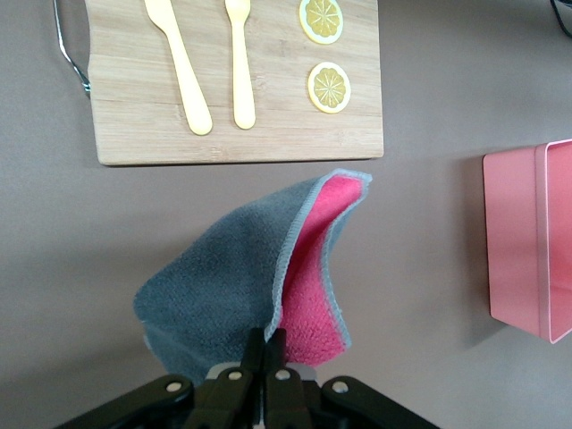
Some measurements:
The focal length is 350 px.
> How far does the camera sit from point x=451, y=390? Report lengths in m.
0.595 m
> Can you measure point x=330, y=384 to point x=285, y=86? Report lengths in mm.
334 mm
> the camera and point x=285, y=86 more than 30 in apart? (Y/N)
N
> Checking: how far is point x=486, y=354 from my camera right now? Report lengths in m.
0.642 m
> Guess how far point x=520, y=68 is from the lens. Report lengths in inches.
24.6 in
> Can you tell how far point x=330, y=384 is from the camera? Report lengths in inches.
4.4 in
